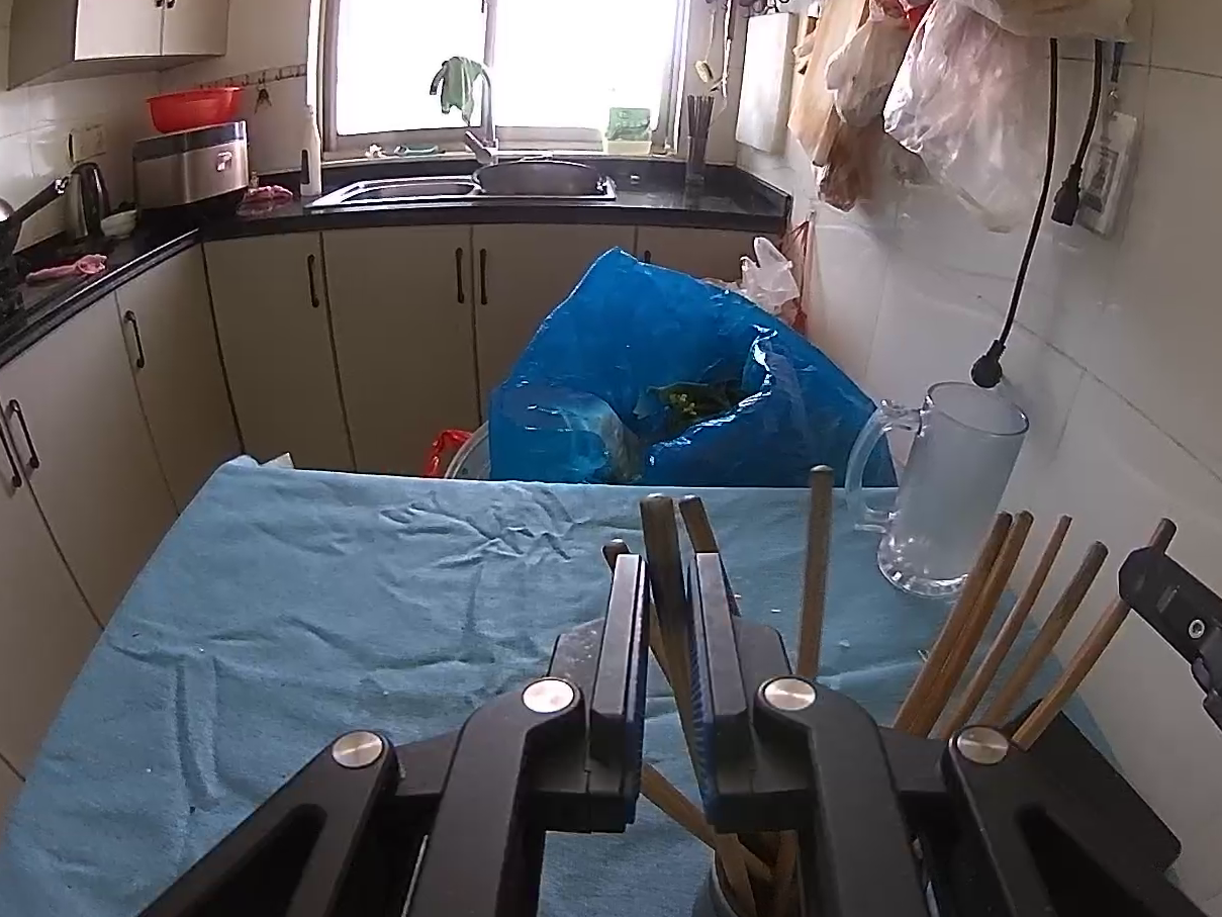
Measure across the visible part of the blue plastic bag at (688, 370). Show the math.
Real span ≈ 39.9 cm
Edge pixels: (517, 363), (846, 377)
Span in the image = √((846 - 517)² + (377 - 363)²) = 329 px
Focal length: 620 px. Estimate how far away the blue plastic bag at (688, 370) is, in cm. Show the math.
Depth = focal length × real span / span in the image = 620 × 39.9 / 329 = 75.2 cm
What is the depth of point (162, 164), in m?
1.029
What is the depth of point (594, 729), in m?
0.075
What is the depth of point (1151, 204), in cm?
39.4
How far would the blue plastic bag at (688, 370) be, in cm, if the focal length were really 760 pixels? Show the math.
Depth = focal length × real span / span in the image = 760 × 39.9 / 329 = 92.2 cm
